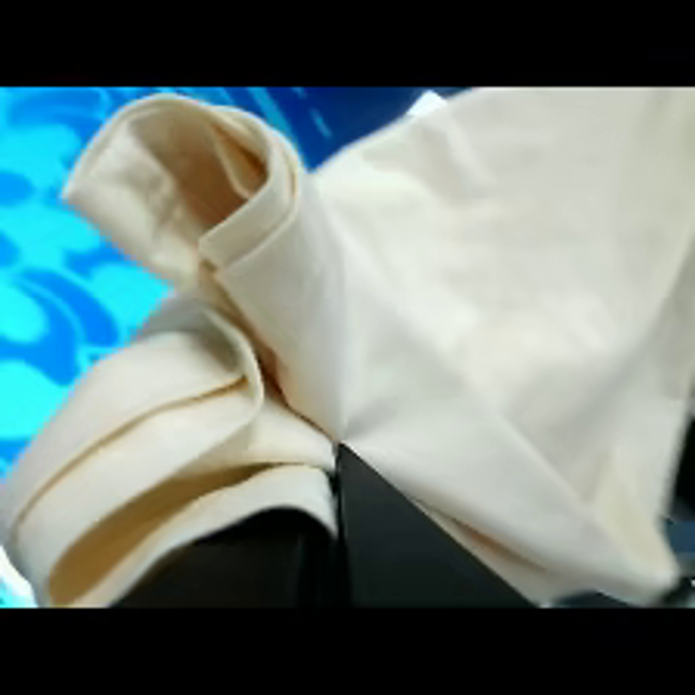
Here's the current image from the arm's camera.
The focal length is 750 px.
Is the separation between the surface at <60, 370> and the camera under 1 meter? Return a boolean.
True
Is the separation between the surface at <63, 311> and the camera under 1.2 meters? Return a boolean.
True
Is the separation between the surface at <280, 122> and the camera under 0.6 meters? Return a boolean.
False
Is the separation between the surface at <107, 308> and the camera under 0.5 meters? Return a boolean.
False
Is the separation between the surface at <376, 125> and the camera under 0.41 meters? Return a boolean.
False
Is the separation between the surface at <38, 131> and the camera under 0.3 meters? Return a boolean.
False
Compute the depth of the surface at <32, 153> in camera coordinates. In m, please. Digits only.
0.686
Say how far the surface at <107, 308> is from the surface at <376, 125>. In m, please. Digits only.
0.400
